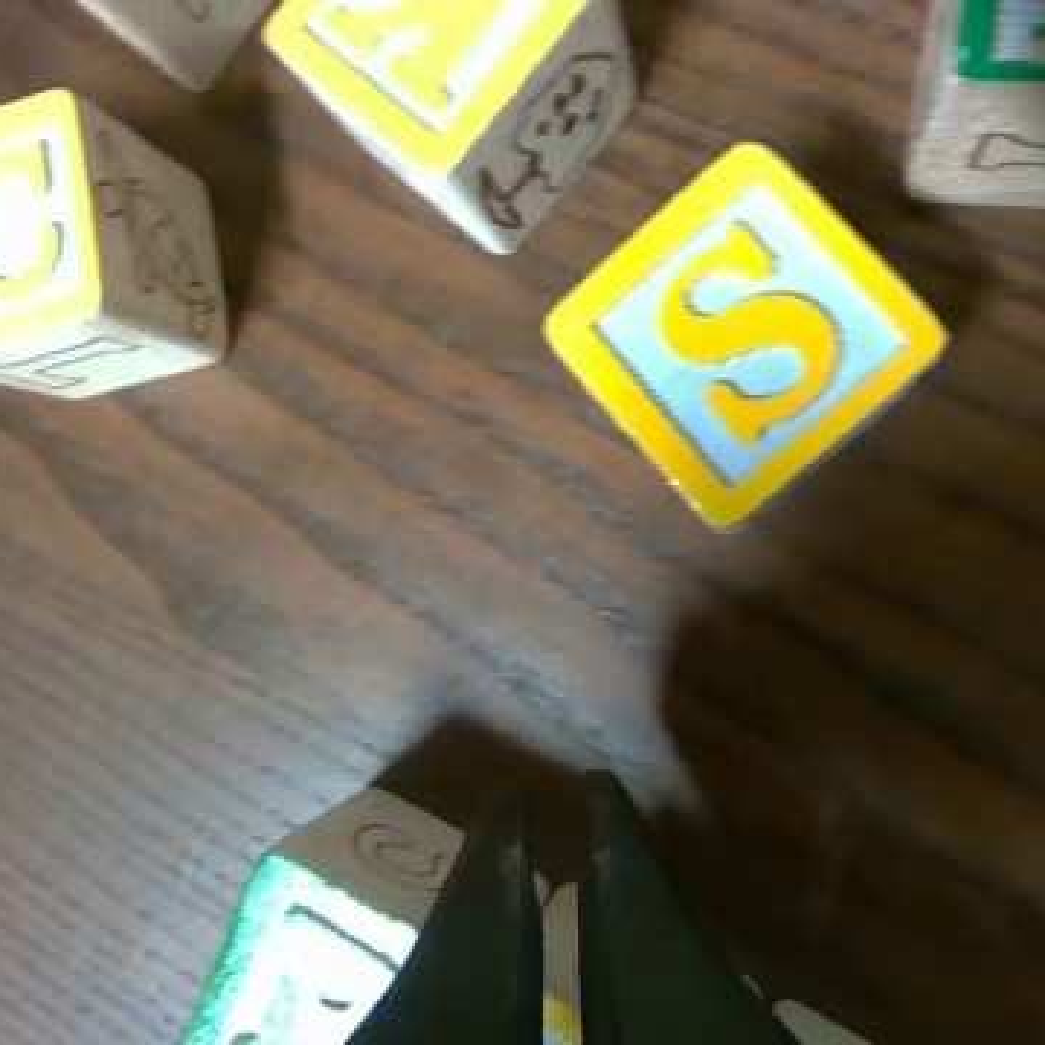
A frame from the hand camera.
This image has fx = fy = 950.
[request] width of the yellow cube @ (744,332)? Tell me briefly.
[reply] roughly 30 millimeters
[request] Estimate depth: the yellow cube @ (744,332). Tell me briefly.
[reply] Close to 96 millimeters.
